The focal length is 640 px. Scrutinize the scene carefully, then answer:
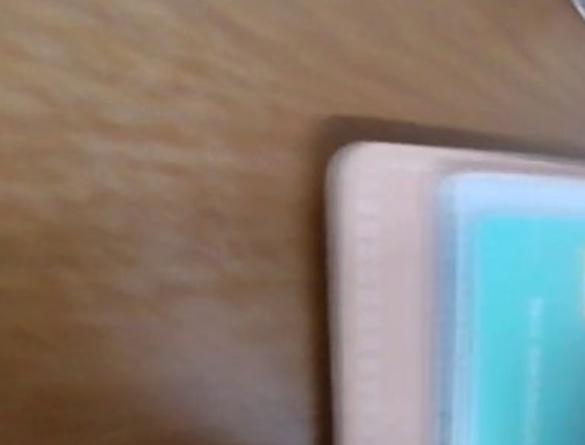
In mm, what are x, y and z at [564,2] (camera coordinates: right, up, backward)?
(51, 45, -110)

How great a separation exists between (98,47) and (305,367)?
1.94 inches

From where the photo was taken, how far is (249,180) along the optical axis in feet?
0.266

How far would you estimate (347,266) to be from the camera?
0.275ft

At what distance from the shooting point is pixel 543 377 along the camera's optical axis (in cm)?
9.3

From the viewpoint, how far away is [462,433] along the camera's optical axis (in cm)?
8.7

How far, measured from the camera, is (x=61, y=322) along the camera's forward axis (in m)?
0.070

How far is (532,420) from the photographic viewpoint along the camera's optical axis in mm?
92

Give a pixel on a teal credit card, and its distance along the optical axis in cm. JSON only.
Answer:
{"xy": [558, 406], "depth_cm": 9.4}

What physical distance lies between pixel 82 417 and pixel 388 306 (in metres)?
0.043

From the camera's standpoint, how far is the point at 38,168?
0.230ft

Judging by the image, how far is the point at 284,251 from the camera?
8.3cm

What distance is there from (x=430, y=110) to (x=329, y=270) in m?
0.030

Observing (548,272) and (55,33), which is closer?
(55,33)

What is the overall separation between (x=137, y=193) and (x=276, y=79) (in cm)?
2.4

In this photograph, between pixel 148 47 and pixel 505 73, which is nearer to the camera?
pixel 148 47

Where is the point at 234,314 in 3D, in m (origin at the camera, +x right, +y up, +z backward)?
(-0.007, -0.011, -0.079)
